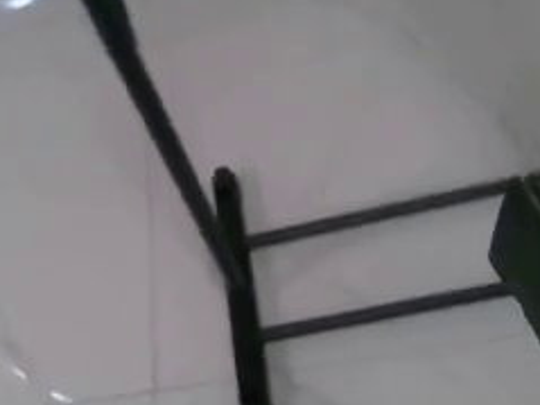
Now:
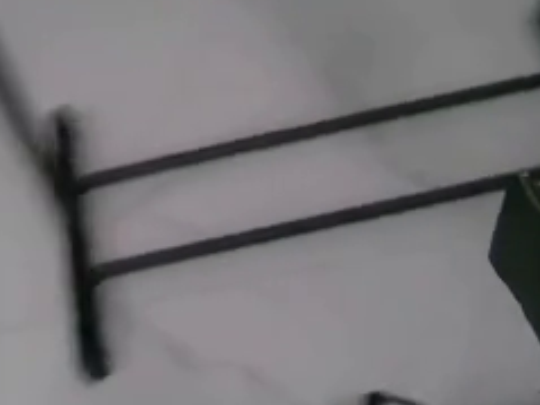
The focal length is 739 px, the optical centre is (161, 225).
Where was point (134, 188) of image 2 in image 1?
[299, 251]
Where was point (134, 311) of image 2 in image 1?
[300, 378]
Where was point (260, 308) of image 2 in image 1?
[438, 382]
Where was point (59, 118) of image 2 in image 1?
[219, 177]
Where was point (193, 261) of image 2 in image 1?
[362, 328]
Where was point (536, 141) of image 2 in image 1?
out of view
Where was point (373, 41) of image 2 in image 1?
out of view
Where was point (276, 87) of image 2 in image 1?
[450, 143]
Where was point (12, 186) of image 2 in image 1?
[176, 246]
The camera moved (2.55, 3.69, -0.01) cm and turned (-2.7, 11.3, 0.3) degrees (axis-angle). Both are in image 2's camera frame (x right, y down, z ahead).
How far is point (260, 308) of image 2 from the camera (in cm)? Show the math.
Match in image 1: (438, 382)
Lens distortion: small
With the camera's turn undone = (438, 382) rotated by (2.7, -11.3, -0.3) degrees = (280, 338)
Parallax in y = 338 − 308 = 30 px
Pixels from centre = 338 − 225 = 113 px
Depth = (focal length × move down − pixels from centre × move ahead) / parallax = (739 × 3.69 − 113 × (-0.01)) / 30 = (2726.91 − (-1.13)) / 30 = 2728.04 / 30 = 90.9 cm
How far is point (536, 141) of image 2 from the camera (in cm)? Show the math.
Match in image 1: out of view, so can't triangulate
Depth ≈ 96.5 cm
